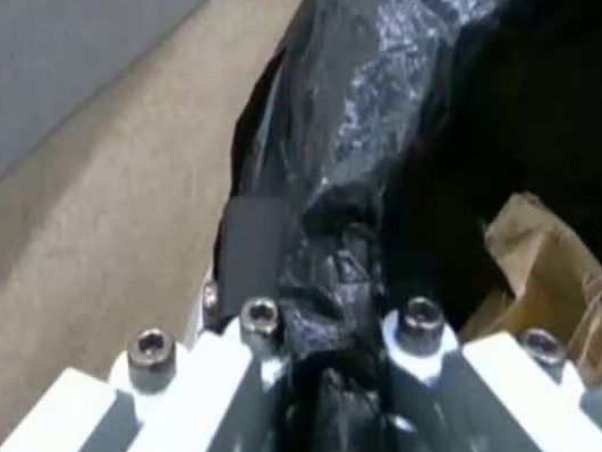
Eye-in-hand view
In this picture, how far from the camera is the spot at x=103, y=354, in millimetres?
511mm
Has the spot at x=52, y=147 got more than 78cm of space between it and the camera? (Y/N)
N
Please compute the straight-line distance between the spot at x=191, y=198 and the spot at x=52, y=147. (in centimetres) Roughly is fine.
17cm
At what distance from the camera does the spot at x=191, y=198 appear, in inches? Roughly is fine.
24in
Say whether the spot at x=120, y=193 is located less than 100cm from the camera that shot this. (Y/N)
Y
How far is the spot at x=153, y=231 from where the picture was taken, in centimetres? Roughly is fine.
58cm
